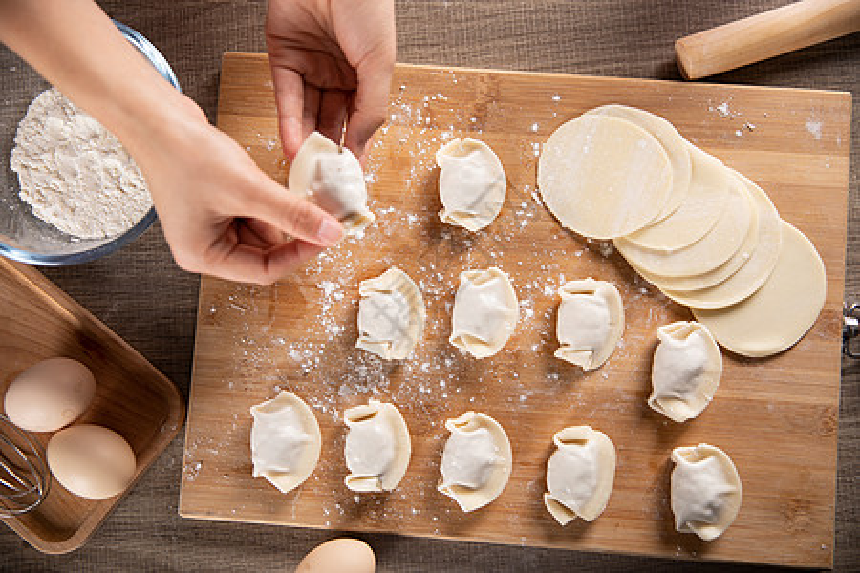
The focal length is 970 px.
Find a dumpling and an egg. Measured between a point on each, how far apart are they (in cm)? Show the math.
Dumpling: at (474, 461), depth ≈ 62.7 cm
Egg: at (90, 461), depth ≈ 62.0 cm
Difference in the image plane ≈ 24.6 cm
Depth difference = 62.7 - 62.0 = 0.7 cm
Total distance = sqrt(difference in the image plane^2 + depth difference^2) = sqrt(24.6^2 + 0.7^2) = 24.6 cm
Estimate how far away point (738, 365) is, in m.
0.648
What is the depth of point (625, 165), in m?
0.640
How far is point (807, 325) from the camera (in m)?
0.645
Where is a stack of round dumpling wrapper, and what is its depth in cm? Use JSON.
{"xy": [687, 228], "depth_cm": 63.8}
